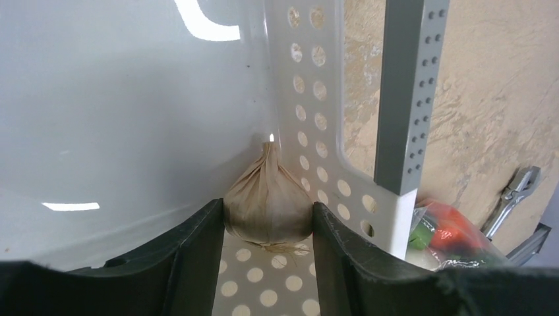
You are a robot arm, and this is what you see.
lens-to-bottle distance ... can't see any bottle
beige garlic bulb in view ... Y
